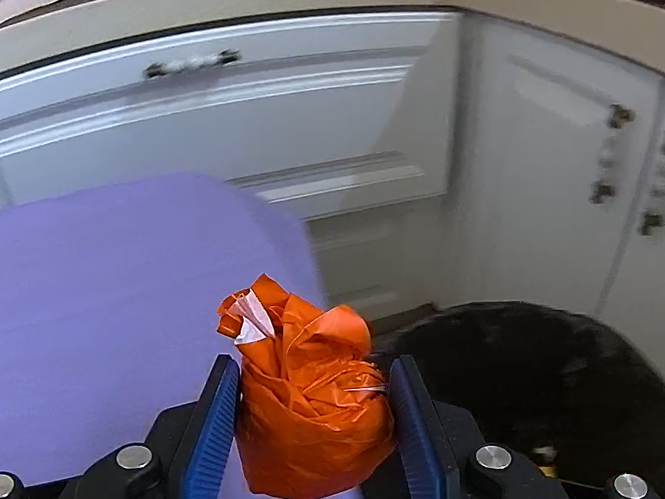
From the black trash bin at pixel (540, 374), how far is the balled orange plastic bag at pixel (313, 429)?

34.4 cm

